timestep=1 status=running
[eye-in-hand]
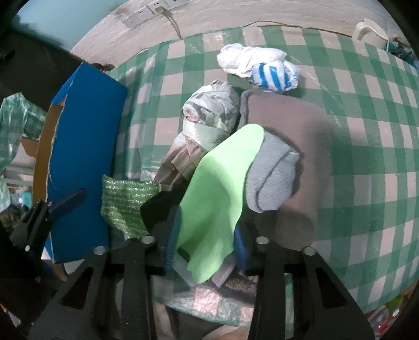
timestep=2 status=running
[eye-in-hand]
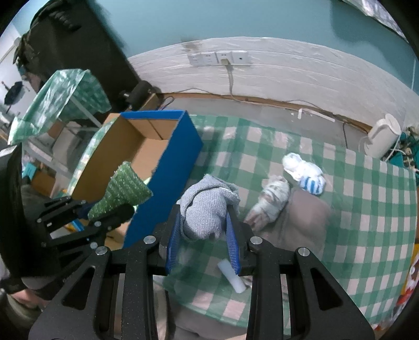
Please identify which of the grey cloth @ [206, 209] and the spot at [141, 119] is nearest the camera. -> The grey cloth @ [206, 209].
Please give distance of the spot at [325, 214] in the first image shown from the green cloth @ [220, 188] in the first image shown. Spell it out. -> Thirteen centimetres.
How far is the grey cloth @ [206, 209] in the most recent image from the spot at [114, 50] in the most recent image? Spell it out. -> One hundred twenty centimetres.
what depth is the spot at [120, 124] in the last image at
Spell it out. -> Forty centimetres.
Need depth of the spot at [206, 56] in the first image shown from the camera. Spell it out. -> Nineteen centimetres.
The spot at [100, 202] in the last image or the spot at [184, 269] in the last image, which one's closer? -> The spot at [100, 202] in the last image.
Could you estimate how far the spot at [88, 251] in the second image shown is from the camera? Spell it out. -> Nine centimetres.
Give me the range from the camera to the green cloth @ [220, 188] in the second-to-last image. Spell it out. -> Twelve centimetres.
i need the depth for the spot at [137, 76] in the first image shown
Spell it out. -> Twenty-five centimetres.
